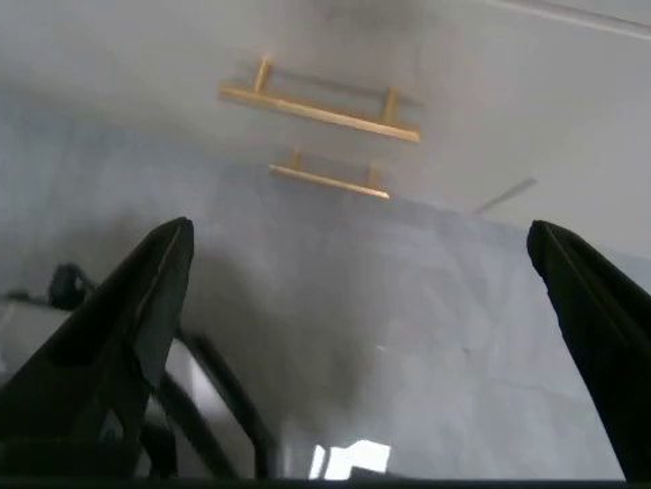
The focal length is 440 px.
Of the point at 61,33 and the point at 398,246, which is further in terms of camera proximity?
the point at 398,246

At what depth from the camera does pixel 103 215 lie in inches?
28.21

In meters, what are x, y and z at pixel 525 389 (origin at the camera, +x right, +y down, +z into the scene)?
(0.307, 0.222, 0.674)

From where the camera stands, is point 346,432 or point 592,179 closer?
point 592,179

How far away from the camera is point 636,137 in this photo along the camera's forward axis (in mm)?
297

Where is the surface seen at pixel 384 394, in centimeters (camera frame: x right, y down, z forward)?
(9.1, 22.9, 67.8)

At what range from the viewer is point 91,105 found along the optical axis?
20.69 inches

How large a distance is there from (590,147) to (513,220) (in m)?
0.24

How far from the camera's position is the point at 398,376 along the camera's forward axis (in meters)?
0.68

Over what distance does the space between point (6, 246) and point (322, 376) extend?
0.55 m

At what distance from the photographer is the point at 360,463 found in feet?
2.24

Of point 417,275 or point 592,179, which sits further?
point 417,275

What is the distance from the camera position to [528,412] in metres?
0.67

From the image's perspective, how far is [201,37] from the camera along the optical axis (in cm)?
30.5

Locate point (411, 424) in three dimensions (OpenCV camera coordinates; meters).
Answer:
(0.131, 0.273, 0.672)

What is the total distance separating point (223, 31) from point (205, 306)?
19.38 inches

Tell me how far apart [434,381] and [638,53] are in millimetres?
553

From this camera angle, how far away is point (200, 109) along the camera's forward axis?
447 millimetres

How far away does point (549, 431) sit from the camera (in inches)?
26.27

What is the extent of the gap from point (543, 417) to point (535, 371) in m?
0.07

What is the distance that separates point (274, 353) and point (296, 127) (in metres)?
0.40
